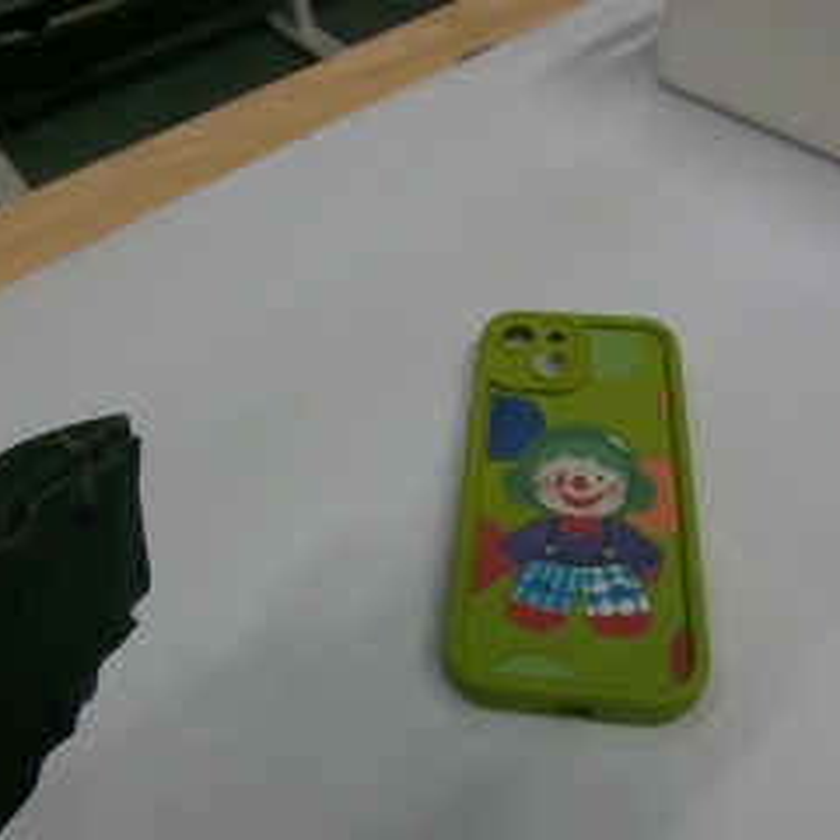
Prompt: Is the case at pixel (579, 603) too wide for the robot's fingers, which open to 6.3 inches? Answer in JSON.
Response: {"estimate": false}

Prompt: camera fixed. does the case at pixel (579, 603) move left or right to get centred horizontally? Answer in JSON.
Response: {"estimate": "left"}

